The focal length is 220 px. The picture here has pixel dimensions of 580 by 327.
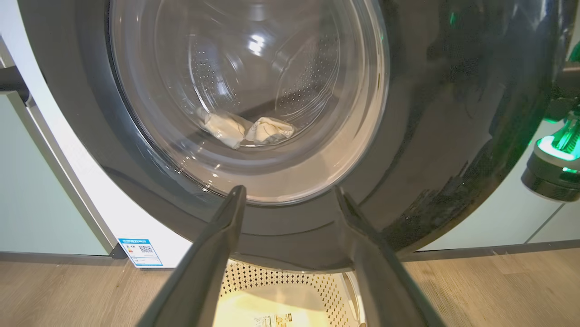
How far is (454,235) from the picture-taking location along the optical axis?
53.2 cm

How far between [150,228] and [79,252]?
0.230 m

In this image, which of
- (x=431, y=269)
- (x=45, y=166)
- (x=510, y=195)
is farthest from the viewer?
(x=431, y=269)

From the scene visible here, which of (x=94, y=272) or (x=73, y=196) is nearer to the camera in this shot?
(x=73, y=196)

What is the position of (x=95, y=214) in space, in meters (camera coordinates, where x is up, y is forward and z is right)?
(-0.082, 0.436, -0.400)

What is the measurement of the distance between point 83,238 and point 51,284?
22.3 cm

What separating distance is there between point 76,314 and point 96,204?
0.997ft

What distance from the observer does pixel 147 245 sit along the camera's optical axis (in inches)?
19.42

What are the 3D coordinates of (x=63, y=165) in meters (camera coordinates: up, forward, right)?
(0.015, 0.374, -0.407)

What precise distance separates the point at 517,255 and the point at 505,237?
0.206 metres

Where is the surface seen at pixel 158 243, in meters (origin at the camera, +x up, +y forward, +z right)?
(-0.158, 0.493, -0.300)

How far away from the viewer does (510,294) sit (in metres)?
0.560

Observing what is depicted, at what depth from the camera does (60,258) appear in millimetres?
593

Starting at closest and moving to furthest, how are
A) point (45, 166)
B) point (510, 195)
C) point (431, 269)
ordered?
point (45, 166)
point (510, 195)
point (431, 269)

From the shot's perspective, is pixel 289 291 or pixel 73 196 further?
pixel 289 291

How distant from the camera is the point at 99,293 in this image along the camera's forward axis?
525 millimetres

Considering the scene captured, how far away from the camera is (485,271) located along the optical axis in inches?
24.22

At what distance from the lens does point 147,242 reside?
48.7cm

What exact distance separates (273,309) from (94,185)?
45.2cm

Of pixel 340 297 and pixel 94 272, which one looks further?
pixel 94 272

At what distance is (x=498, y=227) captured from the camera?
1.727 ft

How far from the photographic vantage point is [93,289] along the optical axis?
1.744 feet

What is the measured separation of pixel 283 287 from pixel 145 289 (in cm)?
35.1
